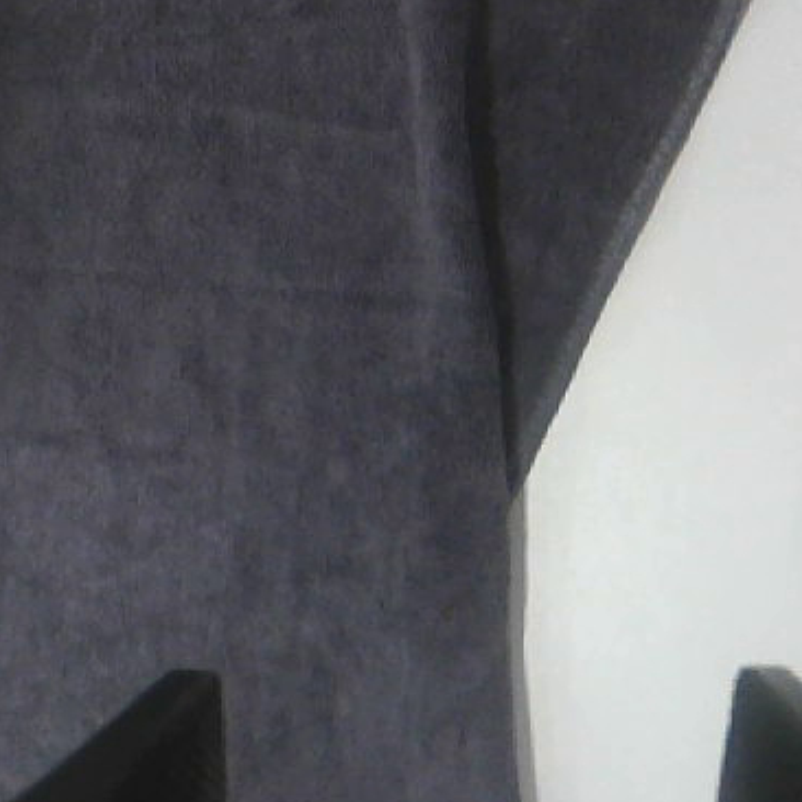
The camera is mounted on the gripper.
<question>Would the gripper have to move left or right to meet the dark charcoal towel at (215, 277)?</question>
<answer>left</answer>
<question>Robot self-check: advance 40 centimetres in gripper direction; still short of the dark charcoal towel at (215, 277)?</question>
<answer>no</answer>
